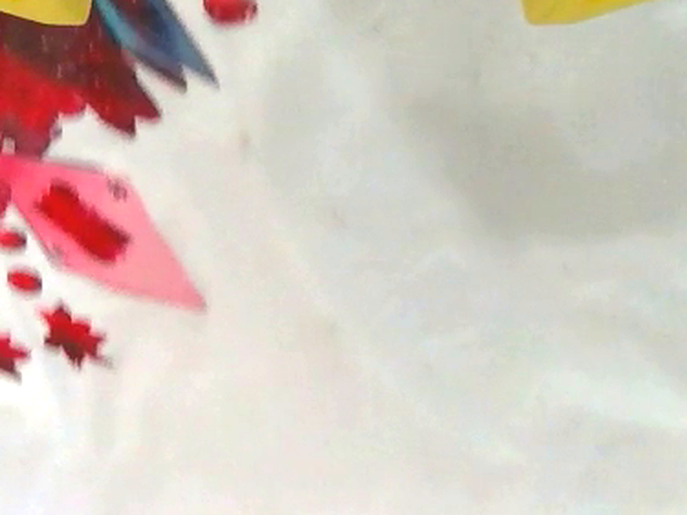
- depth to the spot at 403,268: 173 mm
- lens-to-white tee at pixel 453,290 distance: 172 mm
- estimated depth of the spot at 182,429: 188 mm
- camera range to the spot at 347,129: 168 mm
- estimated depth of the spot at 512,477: 179 mm
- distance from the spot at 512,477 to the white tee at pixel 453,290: 49 mm
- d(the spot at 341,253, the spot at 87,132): 70 mm
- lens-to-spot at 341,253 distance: 174 mm
